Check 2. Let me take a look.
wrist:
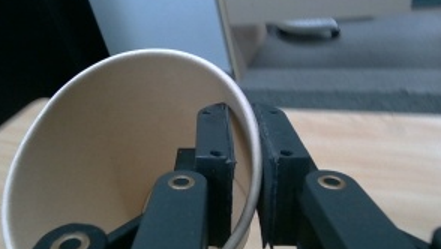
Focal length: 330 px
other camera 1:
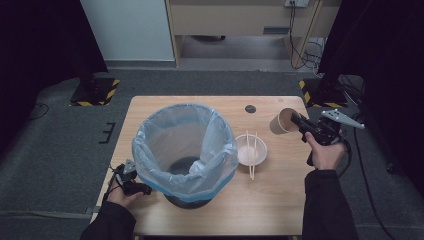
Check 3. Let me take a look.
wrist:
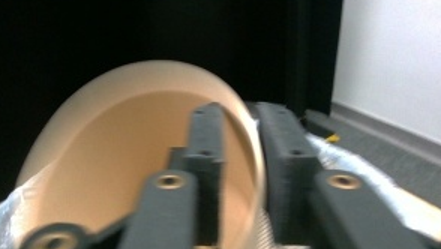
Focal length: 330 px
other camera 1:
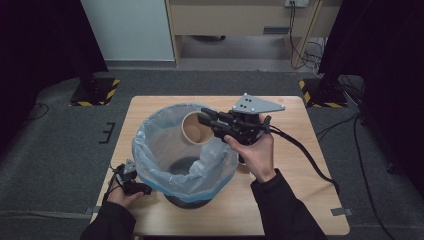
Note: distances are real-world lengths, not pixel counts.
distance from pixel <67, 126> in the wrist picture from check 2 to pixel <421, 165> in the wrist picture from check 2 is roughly 37.5 centimetres
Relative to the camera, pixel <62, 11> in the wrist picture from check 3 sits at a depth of 110.7 centimetres.
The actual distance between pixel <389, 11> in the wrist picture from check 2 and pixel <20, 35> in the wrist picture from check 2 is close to 163.7 centimetres.
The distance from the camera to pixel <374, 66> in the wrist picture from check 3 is 167.4 centimetres.
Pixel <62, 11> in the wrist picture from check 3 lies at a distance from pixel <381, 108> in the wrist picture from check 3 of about 157.1 centimetres.
